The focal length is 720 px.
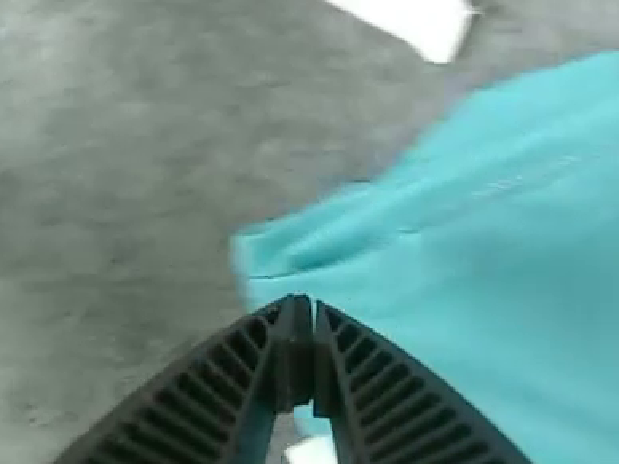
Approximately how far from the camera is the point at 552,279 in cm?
20.8

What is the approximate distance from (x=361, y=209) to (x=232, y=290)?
1.78 inches

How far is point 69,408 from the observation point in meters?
0.221

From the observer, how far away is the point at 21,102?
0.211 m

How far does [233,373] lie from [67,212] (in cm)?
11.9

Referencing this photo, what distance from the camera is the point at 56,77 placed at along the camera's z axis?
21.0 centimetres

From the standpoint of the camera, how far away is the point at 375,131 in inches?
8.10

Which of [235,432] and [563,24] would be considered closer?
[235,432]

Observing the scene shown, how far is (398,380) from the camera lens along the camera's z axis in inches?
4.36

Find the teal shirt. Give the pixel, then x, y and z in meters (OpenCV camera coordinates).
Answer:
(584,297), at (0.081, 0.019, 0.208)

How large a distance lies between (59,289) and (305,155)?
82 millimetres

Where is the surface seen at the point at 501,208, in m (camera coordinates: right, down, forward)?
(0.055, -0.007, 0.204)

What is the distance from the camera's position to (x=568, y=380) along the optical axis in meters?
0.211

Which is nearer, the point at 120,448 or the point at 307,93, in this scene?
the point at 120,448

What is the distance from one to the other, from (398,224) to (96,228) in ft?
0.287

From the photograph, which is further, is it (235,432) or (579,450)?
(579,450)

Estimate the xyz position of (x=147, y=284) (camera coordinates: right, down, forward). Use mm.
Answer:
(-47, 15, 215)

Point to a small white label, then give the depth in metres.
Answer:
(308,463), 0.218 metres

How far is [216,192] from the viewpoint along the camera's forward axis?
211 mm
